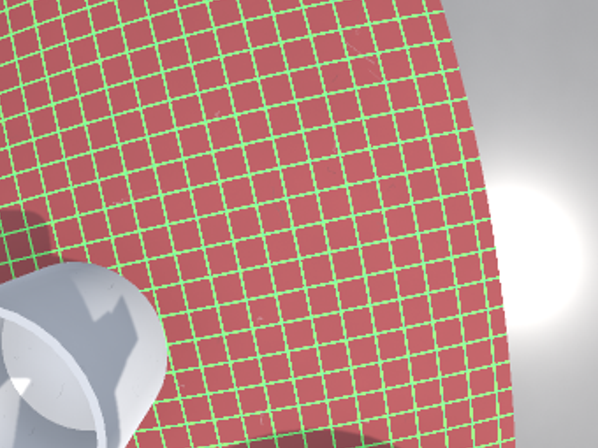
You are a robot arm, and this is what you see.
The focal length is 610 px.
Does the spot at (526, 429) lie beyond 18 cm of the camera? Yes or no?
yes

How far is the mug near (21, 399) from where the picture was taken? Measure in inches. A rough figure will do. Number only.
10

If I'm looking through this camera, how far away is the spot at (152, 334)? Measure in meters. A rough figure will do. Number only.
0.24

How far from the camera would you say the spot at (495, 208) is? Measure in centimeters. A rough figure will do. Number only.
26

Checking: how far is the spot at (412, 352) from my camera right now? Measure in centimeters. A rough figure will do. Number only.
26

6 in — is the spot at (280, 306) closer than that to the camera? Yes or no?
no

